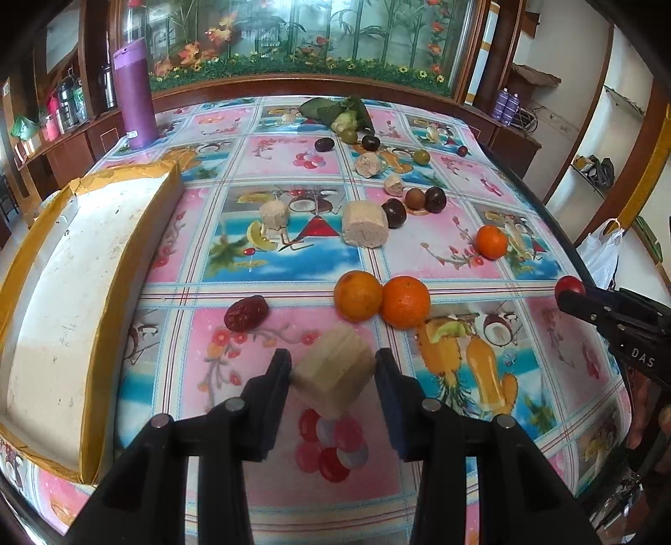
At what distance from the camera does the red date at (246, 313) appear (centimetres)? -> roughly 15.1 centimetres
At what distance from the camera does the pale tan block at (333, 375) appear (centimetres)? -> roughly 9.9 centimetres
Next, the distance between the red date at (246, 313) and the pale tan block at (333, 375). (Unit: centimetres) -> roughly 7.6 centimetres
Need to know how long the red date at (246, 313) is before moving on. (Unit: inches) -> roughly 1.2 inches
